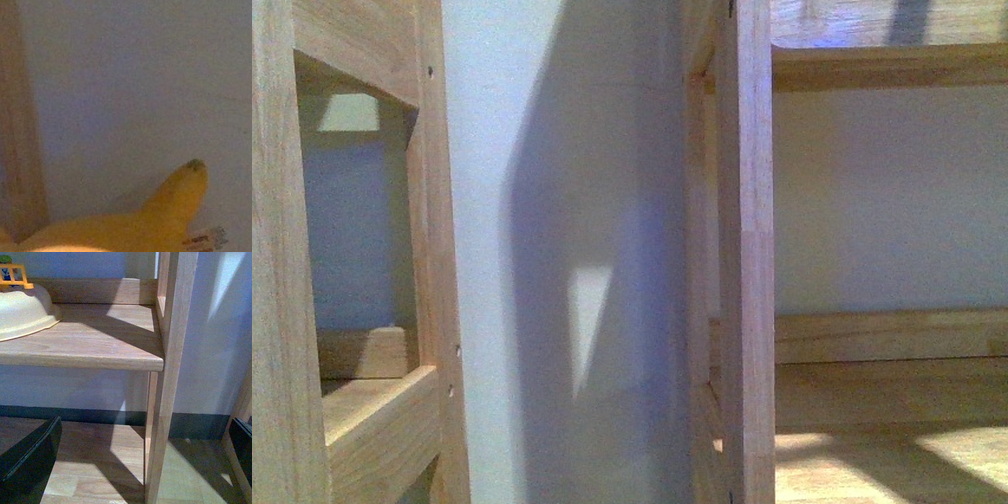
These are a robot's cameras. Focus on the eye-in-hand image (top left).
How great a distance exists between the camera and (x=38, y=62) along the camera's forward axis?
1.372ft

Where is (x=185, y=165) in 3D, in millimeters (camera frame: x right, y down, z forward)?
(47, 32, 398)

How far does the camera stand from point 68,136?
1.378 ft

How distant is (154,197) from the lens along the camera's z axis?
0.384 m

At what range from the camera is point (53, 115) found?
42.1 cm

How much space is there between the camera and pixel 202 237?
398 millimetres

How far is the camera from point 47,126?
42.3cm

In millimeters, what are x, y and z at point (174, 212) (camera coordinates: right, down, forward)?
(35, 63, 365)

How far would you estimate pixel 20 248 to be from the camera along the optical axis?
0.263 m

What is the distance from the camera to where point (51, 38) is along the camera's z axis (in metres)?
0.414

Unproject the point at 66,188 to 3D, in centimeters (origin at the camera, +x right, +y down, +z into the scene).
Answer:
(-5.1, 5.3, 42.3)

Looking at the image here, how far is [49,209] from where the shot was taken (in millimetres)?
424

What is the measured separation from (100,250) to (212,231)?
16.6 centimetres
